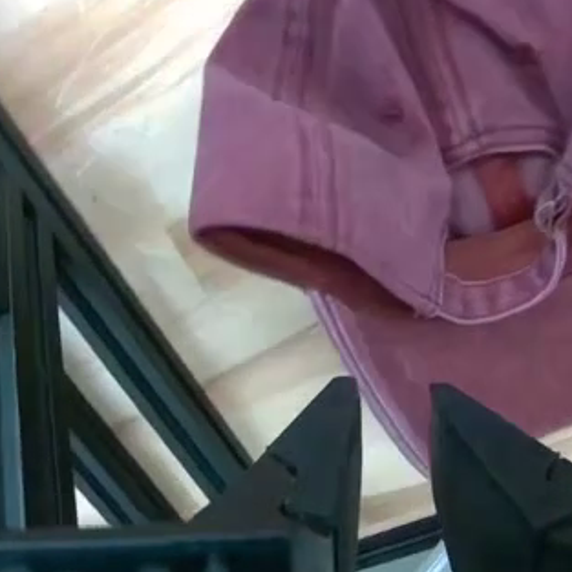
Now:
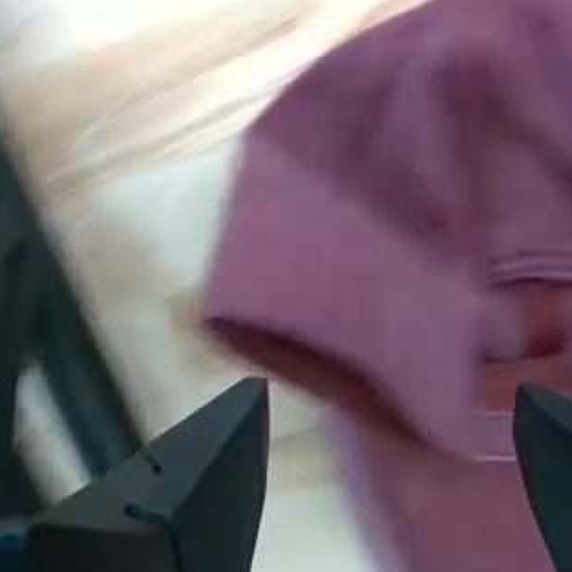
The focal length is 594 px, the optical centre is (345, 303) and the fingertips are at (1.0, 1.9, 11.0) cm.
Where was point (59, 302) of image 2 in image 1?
[74, 245]
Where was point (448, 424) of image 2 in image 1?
[426, 294]
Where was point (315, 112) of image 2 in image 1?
[267, 30]
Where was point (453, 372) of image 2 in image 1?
[427, 252]
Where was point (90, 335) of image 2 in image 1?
[107, 271]
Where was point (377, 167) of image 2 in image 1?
[329, 73]
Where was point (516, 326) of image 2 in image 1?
[480, 201]
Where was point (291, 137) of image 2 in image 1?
[248, 58]
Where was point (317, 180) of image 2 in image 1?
[276, 94]
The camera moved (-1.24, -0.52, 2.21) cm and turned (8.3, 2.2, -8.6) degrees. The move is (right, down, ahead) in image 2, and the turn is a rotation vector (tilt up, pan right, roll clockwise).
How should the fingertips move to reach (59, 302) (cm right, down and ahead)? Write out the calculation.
Same point in image 1: (74, 245)
Lens distortion: small
With the camera's turn undone = (74, 245) rotated by (-8.3, -2.2, 8.6) degrees = (54, 289)
Disparity in y = 289 - 302 = -13 px
Pixels from centre = 289 - 303 = -14 px
Depth = (focal length * move down - pixels from centre * move ahead) / disparity = (594 * (-0.52) - (-14) * 2.21) / (-13) = (-308.88 - (-30.94)) / (-13) = -277.94 / (-13) = 21.4 cm
Right of the camera = (x - centre x) * depth / focal length = (59 - 345) * 21.4 / 594 = -10.3 cm
Down from the camera = (y - centre y) * depth / focal length = (302 - 303) * 21.4 / 594 = 0.0 cm
Offset = (right, down, depth) - fingertips = (-10.3, 0.0, 21.4) - (1.0, 1.9, 11.0) = (-11.3, -1.9, 10.4) cm
Between the fingers? no
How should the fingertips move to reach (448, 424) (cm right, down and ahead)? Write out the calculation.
Same point in image 1: (426, 294)
Lens distortion: small
With the camera's turn undone = (426, 294) rotated by (-8.3, -2.2, 8.6) degrees = (398, 391)
Disparity in x = 398 - 448 = -50 px
Pixels from centre = 398 - 345 = 53 px
Depth = (focal length * move right - pixels from centre * move ahead) / disparity = (594 * (-1.24) - 53 * 2.21) / (-50) = (-736.56 - 117.13) / (-50) = -853.69 / (-50) = 17.1 cm
Right of the camera = (x - centre x) * depth / focal length = (448 - 345) * 17.1 / 594 = 3.0 cm
Down from the camera = (y - centre y) * depth / focal length = (424 - 303) * 17.1 / 594 = 3.5 cm
Offset = (right, down, depth) - fingertips = (3.0, 3.5, 17.1) - (1.0, 1.9, 11.0) = (2.0, 1.6, 6.1) cm
Between the fingers? no
